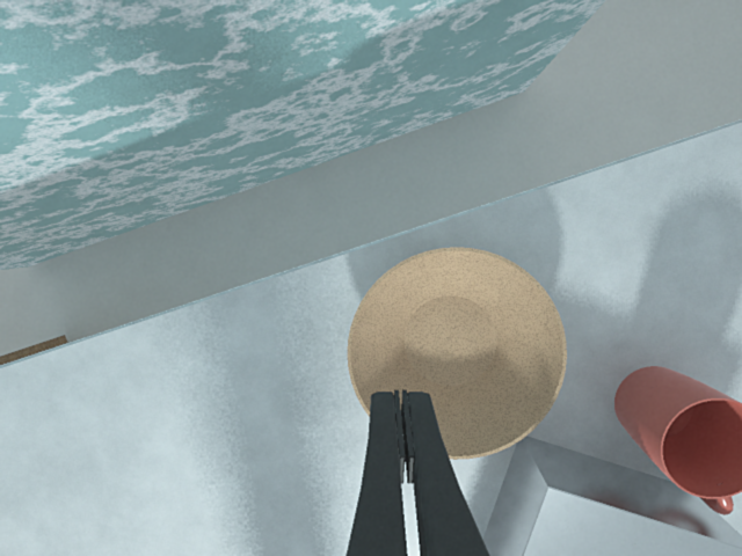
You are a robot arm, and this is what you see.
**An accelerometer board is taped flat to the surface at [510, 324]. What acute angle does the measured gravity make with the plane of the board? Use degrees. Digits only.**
45

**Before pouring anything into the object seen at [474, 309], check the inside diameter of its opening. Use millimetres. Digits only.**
160

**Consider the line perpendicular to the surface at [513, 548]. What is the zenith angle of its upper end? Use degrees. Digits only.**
90

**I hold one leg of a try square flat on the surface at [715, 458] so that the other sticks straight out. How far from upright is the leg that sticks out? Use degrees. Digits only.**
88

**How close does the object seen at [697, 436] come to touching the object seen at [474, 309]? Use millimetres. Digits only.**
61

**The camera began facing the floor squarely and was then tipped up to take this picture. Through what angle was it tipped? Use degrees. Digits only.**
8

